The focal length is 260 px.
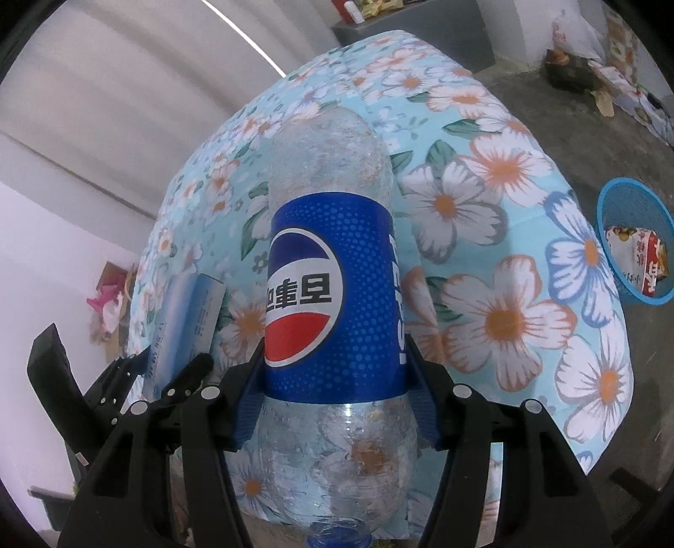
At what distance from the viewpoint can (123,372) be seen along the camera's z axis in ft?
0.584

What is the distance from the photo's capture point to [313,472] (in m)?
0.079

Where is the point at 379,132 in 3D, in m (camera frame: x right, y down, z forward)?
(0.039, -0.126, 0.197)

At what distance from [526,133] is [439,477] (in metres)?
0.229

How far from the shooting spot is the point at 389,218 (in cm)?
11.7

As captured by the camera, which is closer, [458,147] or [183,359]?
[458,147]

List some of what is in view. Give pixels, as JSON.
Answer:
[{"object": "blue basket", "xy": [632, 245]}, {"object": "empty clear Pepsi bottle", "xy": [329, 295]}]

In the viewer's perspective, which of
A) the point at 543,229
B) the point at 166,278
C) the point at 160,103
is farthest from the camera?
the point at 160,103

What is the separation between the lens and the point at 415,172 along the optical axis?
0.167 meters

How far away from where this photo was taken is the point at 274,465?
8.6 cm

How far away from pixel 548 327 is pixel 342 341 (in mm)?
104

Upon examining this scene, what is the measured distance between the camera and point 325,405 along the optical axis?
82 mm

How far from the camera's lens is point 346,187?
0.108 m

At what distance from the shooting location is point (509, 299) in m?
0.111

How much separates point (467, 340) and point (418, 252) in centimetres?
5.7

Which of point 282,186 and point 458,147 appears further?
point 458,147

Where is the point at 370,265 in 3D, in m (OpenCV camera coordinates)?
(0.014, -0.005, 0.099)

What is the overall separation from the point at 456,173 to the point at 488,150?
0.107 ft
